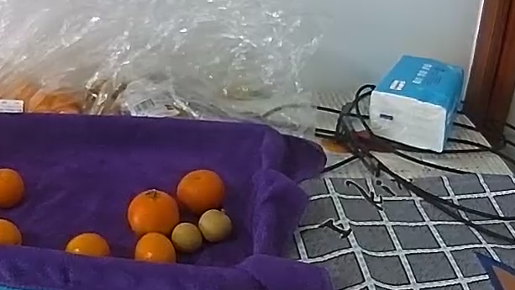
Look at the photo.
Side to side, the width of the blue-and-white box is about 3.6 inches.
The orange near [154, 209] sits 16.1 inches from the camera.
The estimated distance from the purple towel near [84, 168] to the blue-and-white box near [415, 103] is 13.9 inches.
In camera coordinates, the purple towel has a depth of 19.6 inches.
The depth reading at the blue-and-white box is 21.3 inches.
